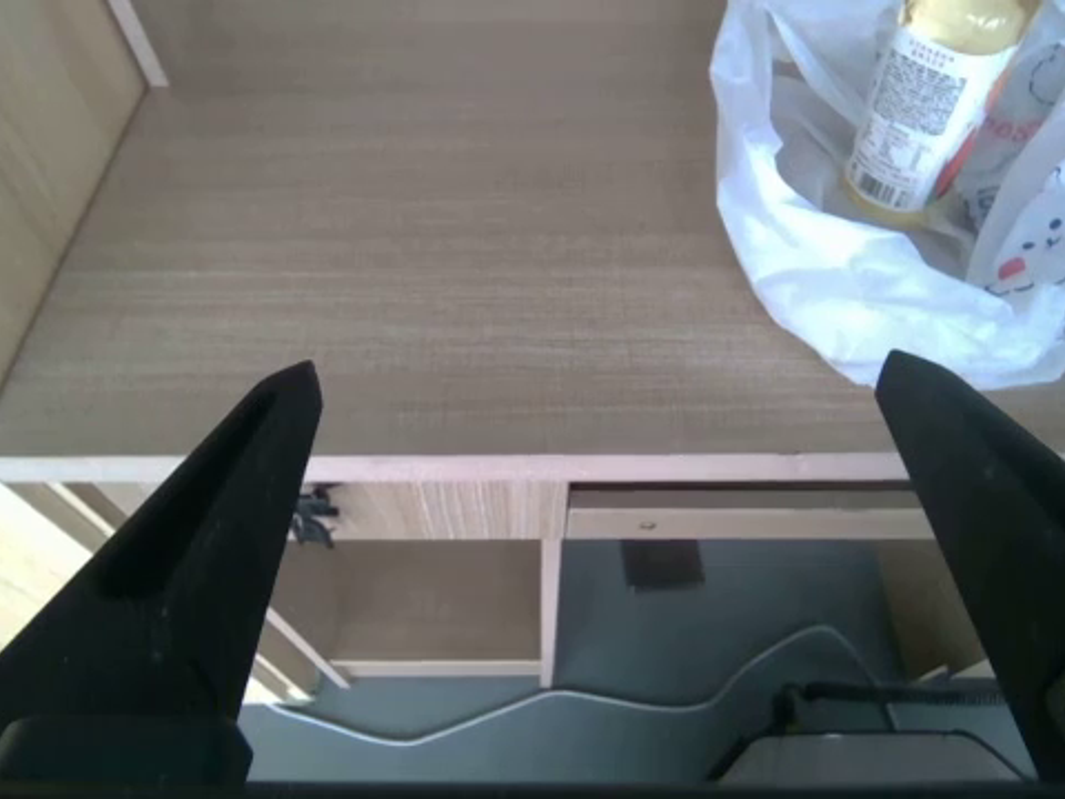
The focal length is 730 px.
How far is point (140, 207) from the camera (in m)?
0.465
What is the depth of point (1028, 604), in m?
0.090
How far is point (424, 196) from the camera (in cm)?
47.2
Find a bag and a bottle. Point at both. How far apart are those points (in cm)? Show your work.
Bag: pixel (950, 291), depth ≈ 33.9 cm
Bottle: pixel (939, 76), depth ≈ 38.1 cm
Difference in the image plane ≈ 12.3 cm
Depth difference = 38.1 − 33.9 = 4.2 cm
Distance = √(difference in the image plane² + depth difference²) = √(12.3² + 4.2²) = 13.0 cm
